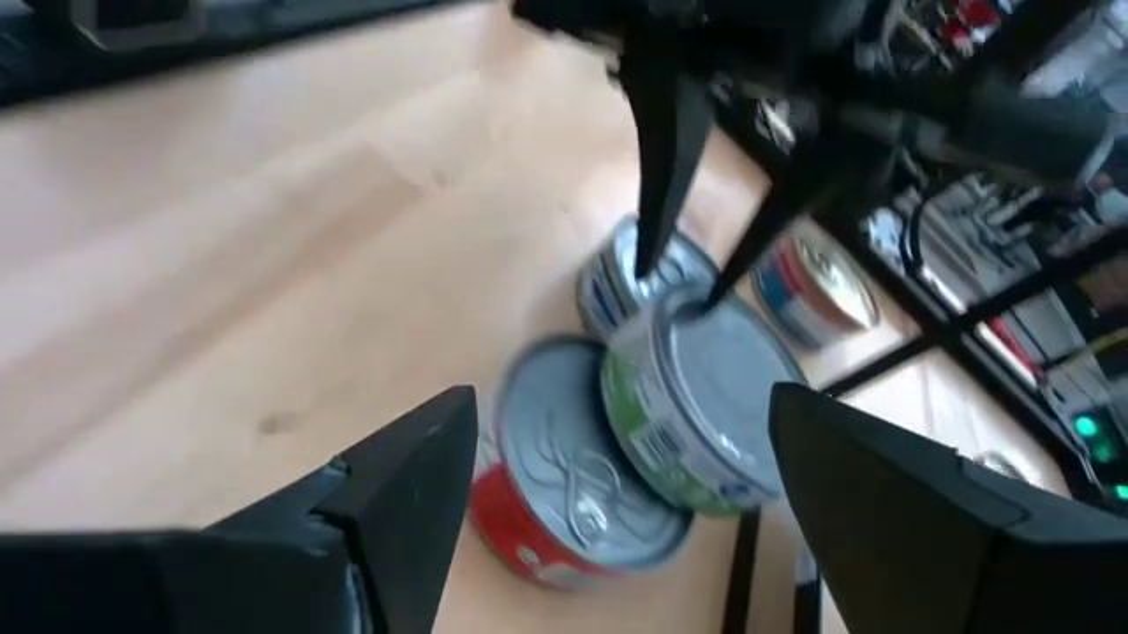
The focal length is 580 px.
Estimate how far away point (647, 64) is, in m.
0.190
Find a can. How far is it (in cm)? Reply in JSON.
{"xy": [573, 522], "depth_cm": 17.5}
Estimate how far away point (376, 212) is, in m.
0.236
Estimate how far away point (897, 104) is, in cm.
16.9
